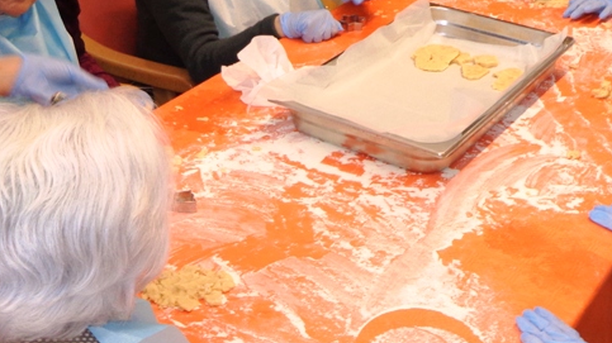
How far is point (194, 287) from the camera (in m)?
1.29
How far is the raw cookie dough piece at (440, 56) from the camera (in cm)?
191.8
